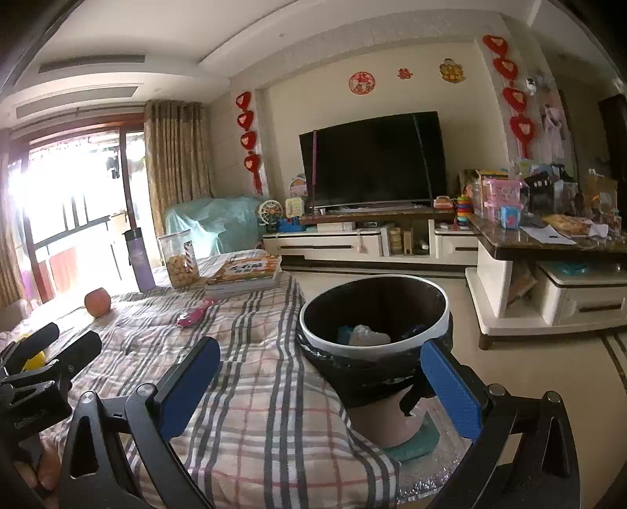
Depth comparison between point (297, 222) and the lined wastebasket near (374, 313): which is farther?
Answer: point (297, 222)
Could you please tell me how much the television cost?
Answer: Sorry, the photo can't show that.
Point (151, 190) is how far from the lined wastebasket near (374, 313)? (Unit: feet)
Answer: 8.9 ft
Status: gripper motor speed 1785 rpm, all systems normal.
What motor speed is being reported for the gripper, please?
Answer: 1785 rpm.
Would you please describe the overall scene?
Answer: This is a bright living room with a large dark television on a low stand and red heart decorations hanging on either side of it. In the foreground, black gripper fingers with blue pads are near a bin with a black liner, beside a surface covered with a plaid cloth that holds a few items. Sunlight comes in through a large glass door on the left, and a table on the right is cluttered with various things.
